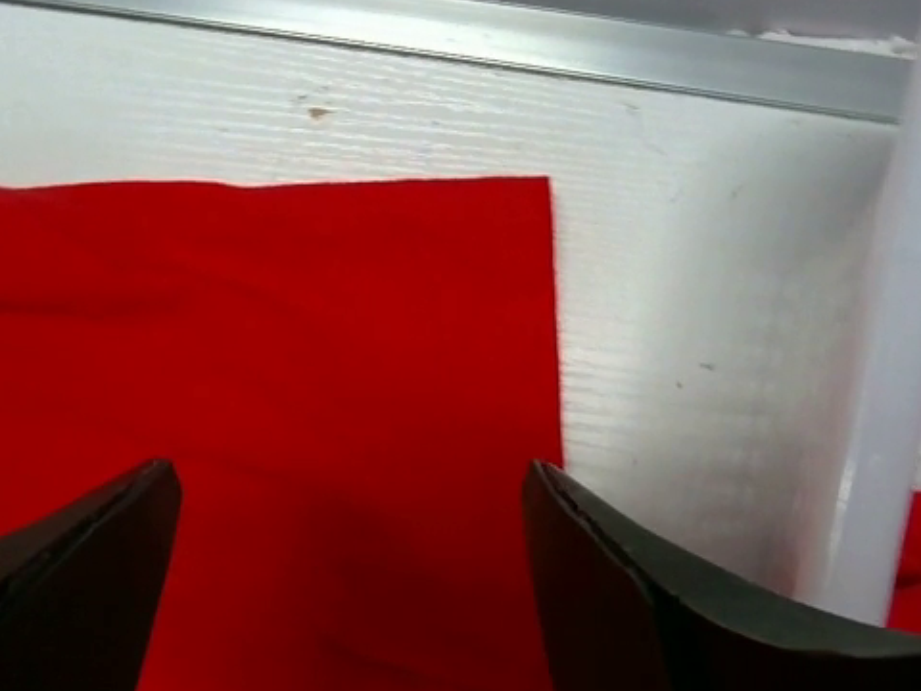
(1) Which side of the fingers is the metal rail seen at x=342, y=8 on, and how far over (cm)?
Solution: 0.7 centimetres left
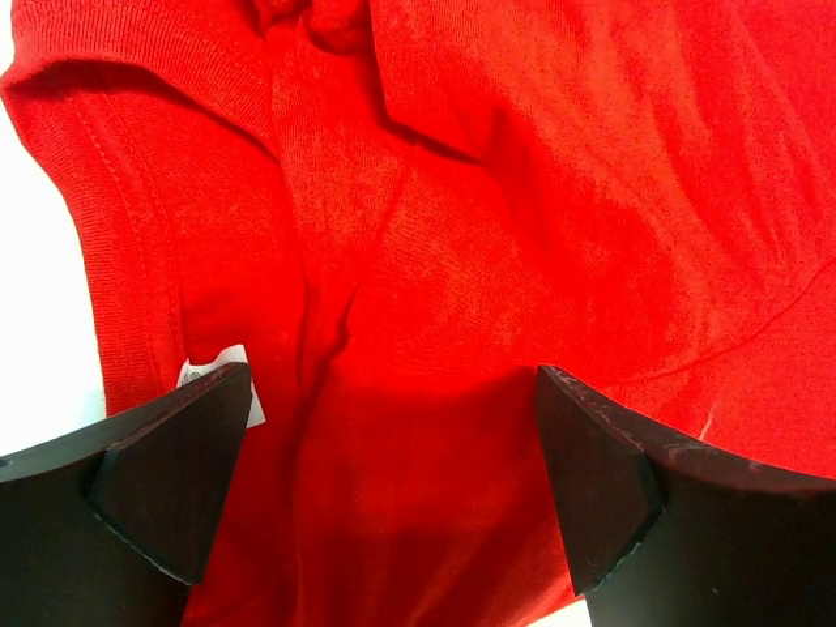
(2) Which side of the fingers is the small white label seen at x=254, y=412 on, and how far over (cm)?
Solution: 3.8 centimetres left
